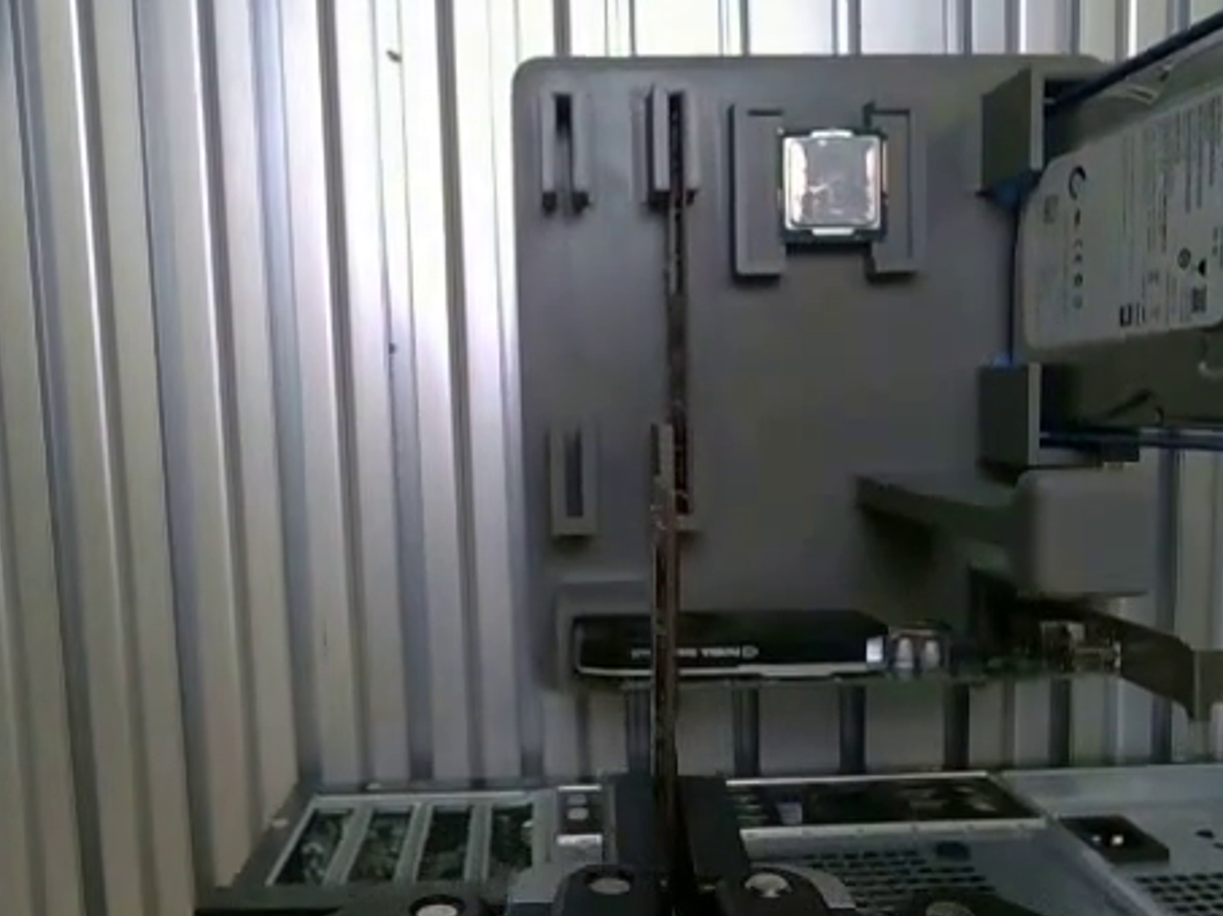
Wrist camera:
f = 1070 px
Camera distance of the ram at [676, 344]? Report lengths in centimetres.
36 centimetres
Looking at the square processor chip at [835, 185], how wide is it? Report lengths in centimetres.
3 centimetres
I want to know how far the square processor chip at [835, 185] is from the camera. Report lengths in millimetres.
350 millimetres
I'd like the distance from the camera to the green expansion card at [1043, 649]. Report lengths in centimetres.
32 centimetres
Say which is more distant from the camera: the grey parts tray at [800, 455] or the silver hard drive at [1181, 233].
The grey parts tray
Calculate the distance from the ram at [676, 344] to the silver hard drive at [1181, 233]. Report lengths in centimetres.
15 centimetres
